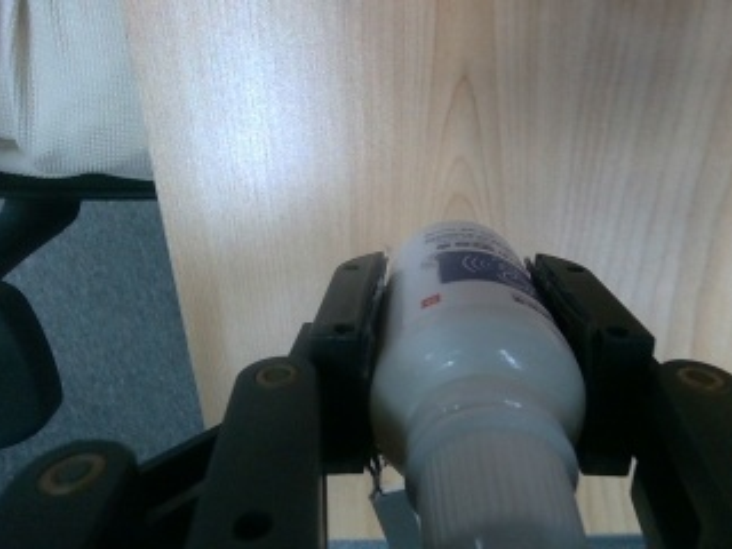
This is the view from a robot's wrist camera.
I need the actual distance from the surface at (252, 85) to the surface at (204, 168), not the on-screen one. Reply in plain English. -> Around 1.5in, point to point.
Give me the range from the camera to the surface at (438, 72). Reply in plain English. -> Somewhere near 7.4in.
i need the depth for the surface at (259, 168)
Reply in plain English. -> Its depth is about 8.1in.
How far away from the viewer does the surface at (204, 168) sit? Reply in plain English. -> Around 8.2in.
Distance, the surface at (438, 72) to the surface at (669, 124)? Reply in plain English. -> About 3.7in apart.
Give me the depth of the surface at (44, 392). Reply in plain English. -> The camera is 9.9in from the surface at (44, 392).
